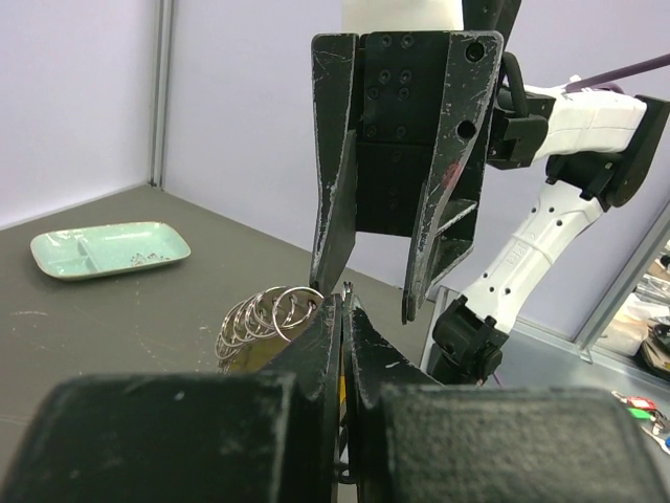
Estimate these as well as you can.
- What's nearer the camera in this picture, the spot at (594, 39) or the spot at (194, 169)?
- The spot at (594, 39).
- distance camera the spot at (452, 291)
Report lengths in cm.
- 86.7 centimetres.
- What depth would a depth sensor at the camera report for the spot at (219, 394)? Report lengths in cm.
- 3.3 centimetres.
- Could you estimate how far the spot at (303, 174) is from the camera? Report lengths in cm.
- 86.9 centimetres.
- Which has the larger depth value, the spot at (350, 220) or the spot at (76, 70)?
- The spot at (76, 70).
- Distance from the spot at (194, 169) to the spot at (219, 394)? Report lengths in cm.
- 100.7 centimetres.
- how far is the spot at (452, 291) from the spot at (594, 39) in real life
Report lengths in cm.
- 50.4 centimetres.
